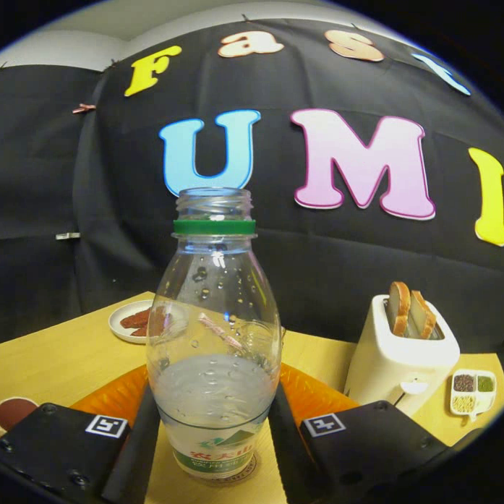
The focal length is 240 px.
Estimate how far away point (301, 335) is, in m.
0.502
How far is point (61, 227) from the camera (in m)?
0.891
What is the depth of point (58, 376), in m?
0.323
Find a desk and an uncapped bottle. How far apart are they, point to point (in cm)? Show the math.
Desk: at (53, 361), depth ≈ 36.4 cm
Uncapped bottle: at (215, 340), depth ≈ 8.4 cm
Gap in the image plane ≈ 38.7 cm
Depth gap = 36.4 - 8.4 = 28.0 cm
Distance = sqrt(gap in the image plane^2 + depth gap^2) = sqrt(38.7^2 + 28.0^2) = 47.8 cm
